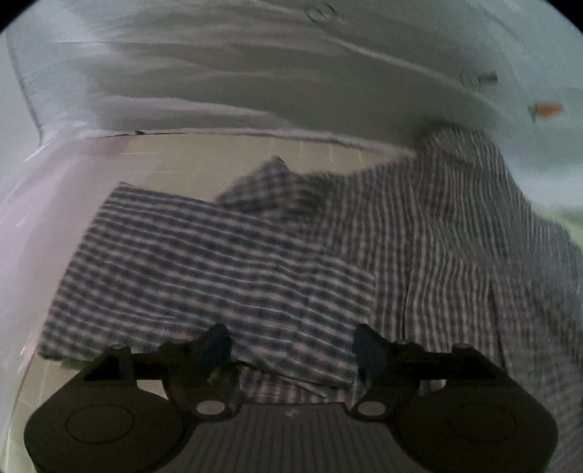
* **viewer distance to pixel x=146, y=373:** 3 inches
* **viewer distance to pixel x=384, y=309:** 7 inches
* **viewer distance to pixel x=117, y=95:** 12 inches
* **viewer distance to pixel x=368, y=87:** 12 inches
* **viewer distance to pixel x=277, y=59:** 11 inches
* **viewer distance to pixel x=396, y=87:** 12 inches
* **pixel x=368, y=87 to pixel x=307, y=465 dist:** 16 inches
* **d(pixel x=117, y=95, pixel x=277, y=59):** 11 inches
